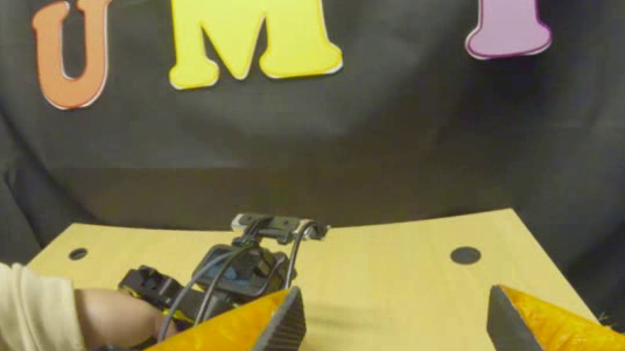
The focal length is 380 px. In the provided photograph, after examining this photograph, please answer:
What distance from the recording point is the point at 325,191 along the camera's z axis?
727 millimetres

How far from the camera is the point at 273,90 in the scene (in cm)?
66.8

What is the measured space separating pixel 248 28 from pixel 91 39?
41.7 centimetres

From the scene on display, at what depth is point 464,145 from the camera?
63.3cm

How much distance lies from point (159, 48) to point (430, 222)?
68.0cm

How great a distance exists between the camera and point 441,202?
2.273 feet

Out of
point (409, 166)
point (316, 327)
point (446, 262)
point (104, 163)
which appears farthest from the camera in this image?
point (104, 163)

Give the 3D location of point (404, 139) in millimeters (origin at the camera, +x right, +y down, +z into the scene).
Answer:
(162, -72, 650)

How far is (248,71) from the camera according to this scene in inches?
26.28

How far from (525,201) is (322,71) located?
484mm

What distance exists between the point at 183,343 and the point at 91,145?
33.21 inches

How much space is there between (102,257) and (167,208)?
21.1cm

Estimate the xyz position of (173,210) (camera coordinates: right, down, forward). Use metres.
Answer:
(-0.318, 0.095, 0.811)

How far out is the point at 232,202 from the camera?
776 mm

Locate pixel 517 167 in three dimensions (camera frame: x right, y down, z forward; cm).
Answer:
(38.0, -1.0, 62.9)

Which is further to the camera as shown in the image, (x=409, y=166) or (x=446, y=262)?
(x=409, y=166)

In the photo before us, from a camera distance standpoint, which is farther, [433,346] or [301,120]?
[301,120]

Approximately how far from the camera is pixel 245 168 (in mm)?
737

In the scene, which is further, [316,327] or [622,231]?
[622,231]

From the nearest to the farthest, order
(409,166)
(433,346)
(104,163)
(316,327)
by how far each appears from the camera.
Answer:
1. (433,346)
2. (316,327)
3. (409,166)
4. (104,163)

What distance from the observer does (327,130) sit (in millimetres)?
669

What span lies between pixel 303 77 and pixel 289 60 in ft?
0.145

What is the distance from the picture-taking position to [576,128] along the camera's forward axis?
0.565 m
